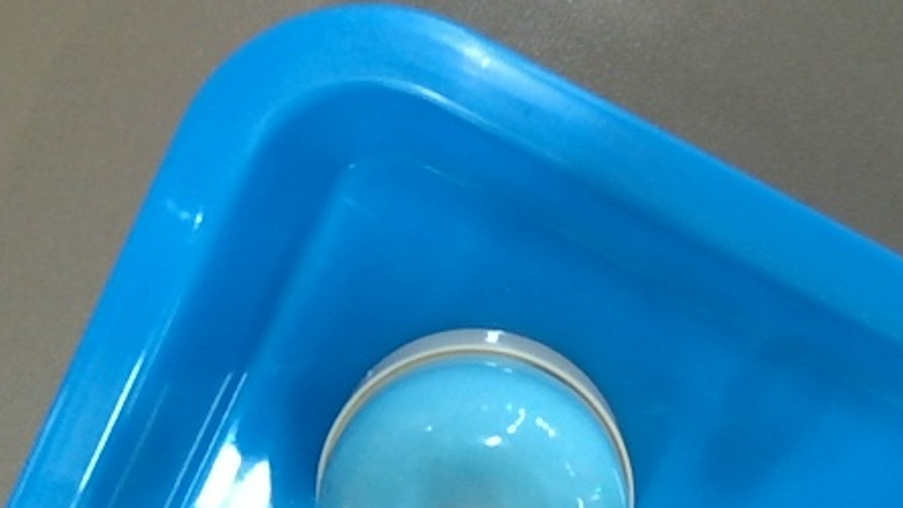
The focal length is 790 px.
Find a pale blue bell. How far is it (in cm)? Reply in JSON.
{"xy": [474, 500], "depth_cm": 13.5}
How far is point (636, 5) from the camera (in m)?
0.161
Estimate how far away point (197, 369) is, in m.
0.150
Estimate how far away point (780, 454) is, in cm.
17.0
